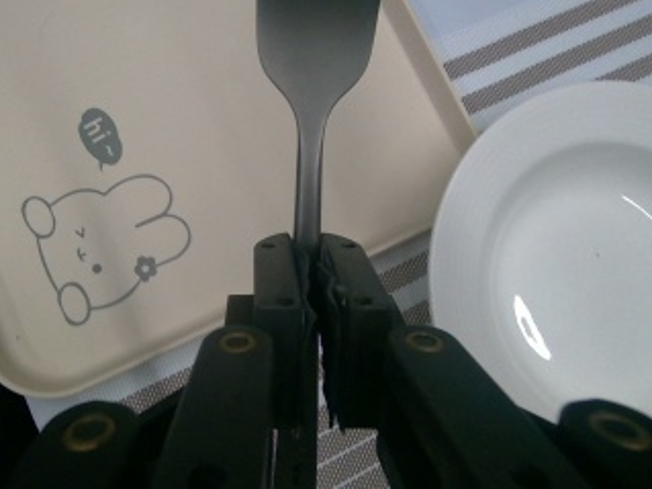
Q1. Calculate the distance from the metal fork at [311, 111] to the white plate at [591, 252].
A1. Roughly 22.6 centimetres

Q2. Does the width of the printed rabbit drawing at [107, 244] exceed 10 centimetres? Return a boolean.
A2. False

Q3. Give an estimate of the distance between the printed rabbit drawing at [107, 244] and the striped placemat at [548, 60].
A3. Roughly 27.7 centimetres

